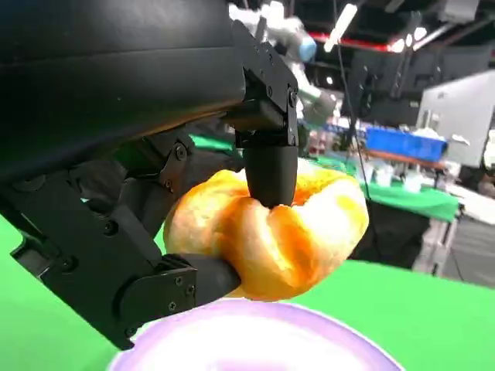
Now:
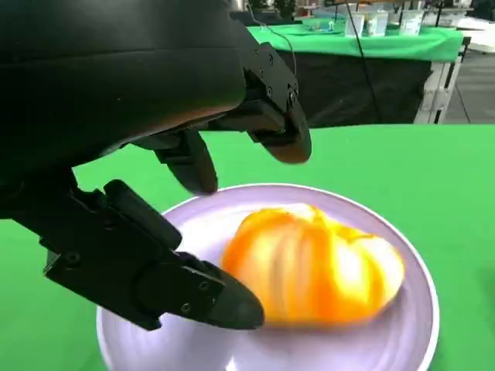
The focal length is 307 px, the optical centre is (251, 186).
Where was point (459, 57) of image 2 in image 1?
[455, 220]
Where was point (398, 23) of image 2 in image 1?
[401, 178]
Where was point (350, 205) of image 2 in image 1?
[364, 341]
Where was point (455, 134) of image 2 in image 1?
[460, 290]
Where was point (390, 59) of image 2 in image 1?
[394, 207]
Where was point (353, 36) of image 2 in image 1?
[362, 181]
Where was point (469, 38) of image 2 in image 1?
[463, 205]
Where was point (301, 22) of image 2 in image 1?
[316, 159]
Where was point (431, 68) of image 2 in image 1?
[429, 223]
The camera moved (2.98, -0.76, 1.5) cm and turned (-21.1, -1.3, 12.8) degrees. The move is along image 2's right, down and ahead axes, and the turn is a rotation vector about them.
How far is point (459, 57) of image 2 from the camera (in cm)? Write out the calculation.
In image 1: (455, 220)
Lens distortion: small
With the camera's turn undone = (455, 220) rotated by (21.1, 1.3, -12.8) degrees = (467, 54)
Disparity in x = 467 - 459 = 8 px, too small to triangulate
Estimated depth ~ 80.9 cm
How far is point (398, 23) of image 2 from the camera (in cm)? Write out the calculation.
In image 1: (401, 178)
Lens distortion: small
With the camera's turn undone = (401, 178) rotated by (21.1, 1.3, -12.8) degrees = (406, 19)
Disparity in x = 406 - 398 = 8 px, too small to triangulate
Estimated depth ~ 84.7 cm
